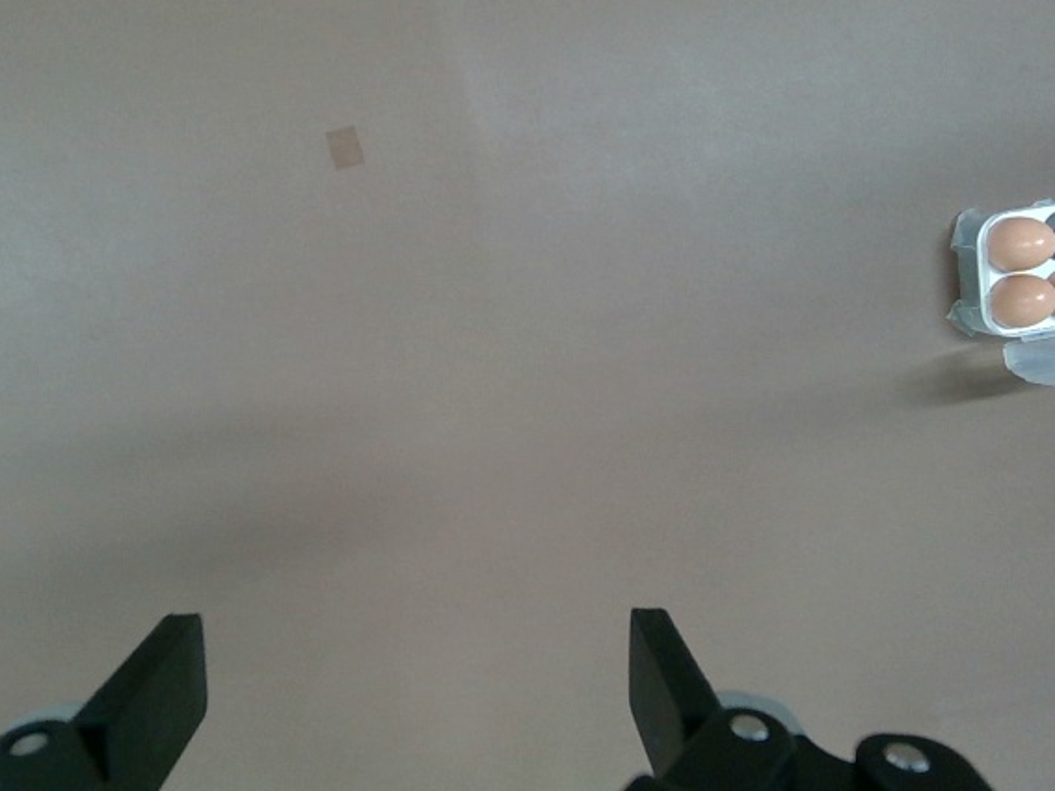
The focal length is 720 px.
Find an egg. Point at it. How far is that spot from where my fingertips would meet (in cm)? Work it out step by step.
Where the fingertips would meet: at (420, 625), depth ~ 16.4 cm
Egg: at (1020, 241), depth ~ 54.0 cm
Forward = object depth - fingertip depth = 54.0 - 16.4 = 37.6 cm
Right of the fingertips ~ 43.0 cm
Down from the fingertips ~ -14.6 cm
Total distance = sqrt(forward**2 + right**2 + down**2) = sqrt(37.6**2 + 43.0**2 + (-14.6)**2) = 59.0 cm
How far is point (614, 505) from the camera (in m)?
0.603
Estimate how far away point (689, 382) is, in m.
0.591
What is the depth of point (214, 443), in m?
0.585
